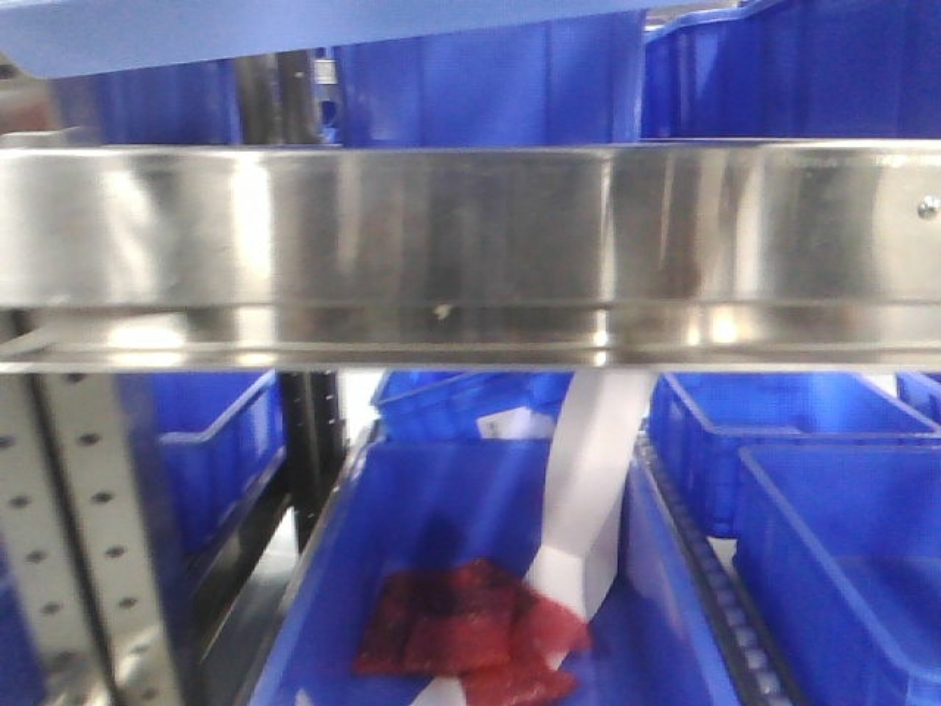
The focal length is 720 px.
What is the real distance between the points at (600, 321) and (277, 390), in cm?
97.6
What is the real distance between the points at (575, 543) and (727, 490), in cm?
24.7
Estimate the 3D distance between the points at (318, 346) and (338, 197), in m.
0.08
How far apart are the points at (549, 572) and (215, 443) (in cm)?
48.3
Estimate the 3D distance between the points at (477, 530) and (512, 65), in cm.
58.0
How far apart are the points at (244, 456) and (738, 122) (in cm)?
85.1
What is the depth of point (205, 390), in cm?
144.0
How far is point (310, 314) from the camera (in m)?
0.37
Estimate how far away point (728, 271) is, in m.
0.32
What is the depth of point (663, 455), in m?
1.31
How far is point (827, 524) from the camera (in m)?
0.95
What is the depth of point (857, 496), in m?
0.96
